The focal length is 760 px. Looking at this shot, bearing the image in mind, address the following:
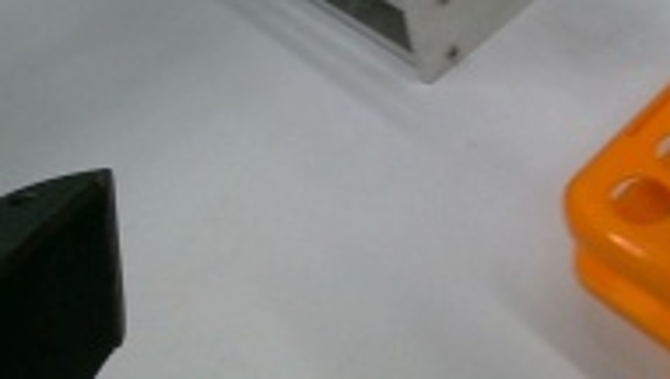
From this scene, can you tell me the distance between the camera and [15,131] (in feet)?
1.271

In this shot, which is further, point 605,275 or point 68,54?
point 68,54

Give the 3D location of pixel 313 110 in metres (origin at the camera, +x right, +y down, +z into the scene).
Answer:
(-0.009, -0.036, 0.342)

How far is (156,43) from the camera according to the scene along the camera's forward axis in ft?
1.320

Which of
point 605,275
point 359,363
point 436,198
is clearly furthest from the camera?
point 436,198

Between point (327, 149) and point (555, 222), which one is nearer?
point (555, 222)

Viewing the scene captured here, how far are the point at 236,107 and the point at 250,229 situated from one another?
0.240 feet

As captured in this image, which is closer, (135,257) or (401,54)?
(135,257)

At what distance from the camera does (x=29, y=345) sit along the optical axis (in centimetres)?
7.7

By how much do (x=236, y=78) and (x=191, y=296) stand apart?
0.387ft

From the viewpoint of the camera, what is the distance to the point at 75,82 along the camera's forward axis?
1.311 ft

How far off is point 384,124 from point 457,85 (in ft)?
0.122

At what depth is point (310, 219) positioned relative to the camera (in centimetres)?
30.5

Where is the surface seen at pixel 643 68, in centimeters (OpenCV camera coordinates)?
(13.0, -5.1, 30.7)

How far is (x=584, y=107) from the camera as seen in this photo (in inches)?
11.93

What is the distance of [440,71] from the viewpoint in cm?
33.3

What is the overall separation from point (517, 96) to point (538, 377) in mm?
125

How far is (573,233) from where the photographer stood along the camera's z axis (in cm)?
22.0

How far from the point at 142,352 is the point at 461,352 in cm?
11.7

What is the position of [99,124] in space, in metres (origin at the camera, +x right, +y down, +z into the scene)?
(-0.111, -0.032, 0.374)

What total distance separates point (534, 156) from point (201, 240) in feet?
0.449

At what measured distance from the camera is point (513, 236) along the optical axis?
0.274m

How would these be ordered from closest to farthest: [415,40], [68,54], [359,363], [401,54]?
[359,363]
[415,40]
[401,54]
[68,54]
